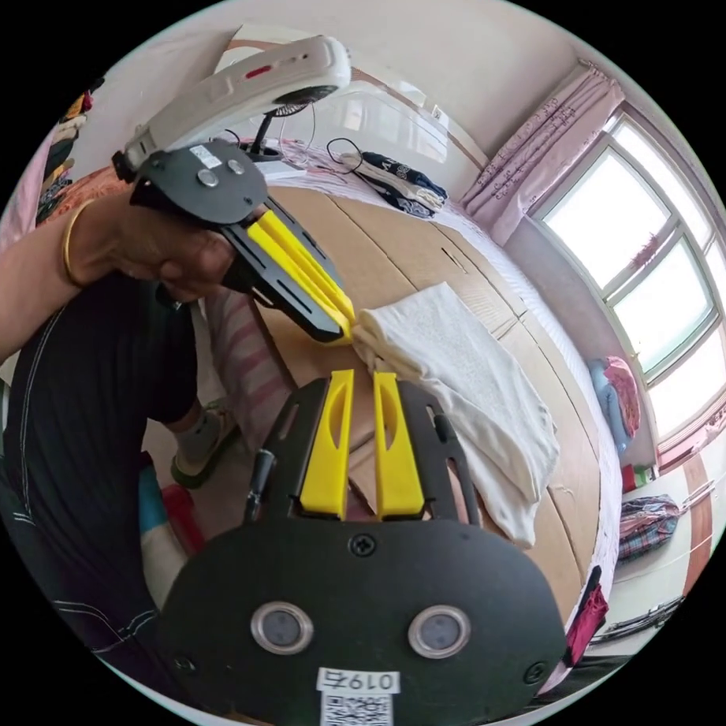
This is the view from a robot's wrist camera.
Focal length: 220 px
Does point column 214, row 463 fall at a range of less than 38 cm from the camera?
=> No
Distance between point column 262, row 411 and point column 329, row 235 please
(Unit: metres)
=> 0.371 m
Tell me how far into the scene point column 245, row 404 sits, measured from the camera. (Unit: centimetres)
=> 29.7 cm
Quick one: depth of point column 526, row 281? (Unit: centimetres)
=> 170.9 cm
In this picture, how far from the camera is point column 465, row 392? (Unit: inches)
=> 12.0 in
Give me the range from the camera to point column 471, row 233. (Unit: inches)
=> 55.4 in
